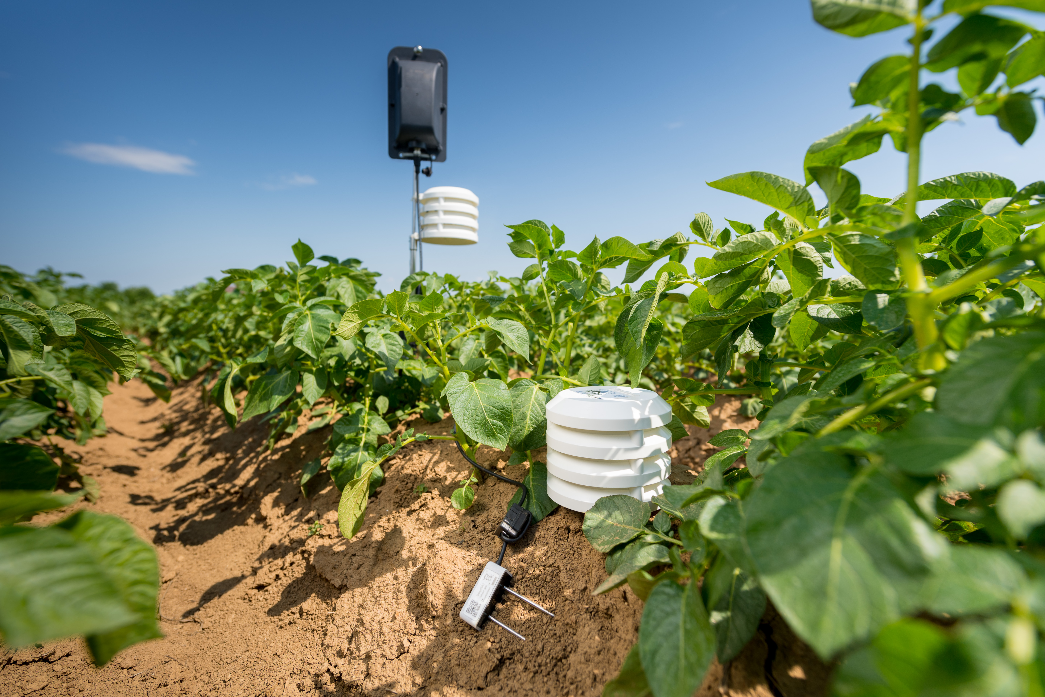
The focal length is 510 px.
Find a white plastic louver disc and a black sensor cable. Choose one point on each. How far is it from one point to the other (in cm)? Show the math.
White plastic louver disc: at (608, 409), depth ≈ 40.8 cm
Black sensor cable: at (514, 512), depth ≈ 47.6 cm
Gap across the image ≈ 12.9 cm
Depth gap = 47.6 - 40.8 = 6.8 cm
Distance = sqrt(gap across the image^2 + depth gap^2) = sqrt(12.9^2 + 6.8^2) = 14.6 cm
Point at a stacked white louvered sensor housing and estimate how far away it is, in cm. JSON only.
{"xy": [607, 445], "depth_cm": 41.0}
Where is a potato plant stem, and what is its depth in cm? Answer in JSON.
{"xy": [909, 213], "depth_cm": 27.8}
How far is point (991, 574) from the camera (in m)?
0.200
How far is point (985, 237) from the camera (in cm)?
35.9
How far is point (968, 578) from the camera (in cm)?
20.2
